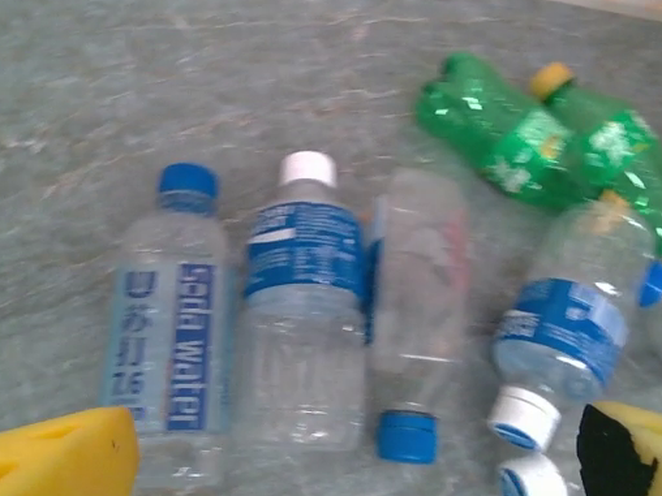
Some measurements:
Reading across the image the way English is read, which one comes later, the red-labelled bottle at pixel <416, 300> or the white-capped bottle at pixel <305, 300>?
Answer: the red-labelled bottle
Which direction, right or left, in the image should the red-labelled bottle at pixel <416, 300> be carried to place it onto the white-capped bottle at pixel <305, 300>?
Answer: left
